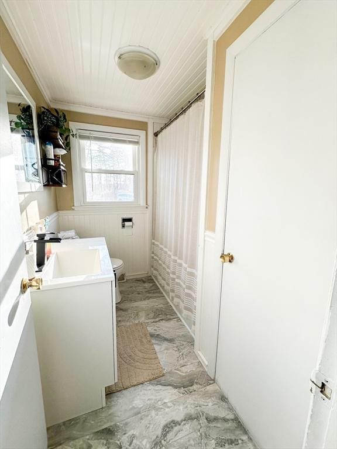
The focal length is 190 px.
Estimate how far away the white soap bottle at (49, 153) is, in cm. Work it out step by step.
Edge pixels: (48, 142), (51, 165)
Real size ≈ 21.9 cm
Apparent size = √((51 − 48)² + (165 − 142)²) = 23 px
Distance from the camera = focal length × real size ÷ apparent size = 190 × 21.9 ÷ 23 = 180.9 cm
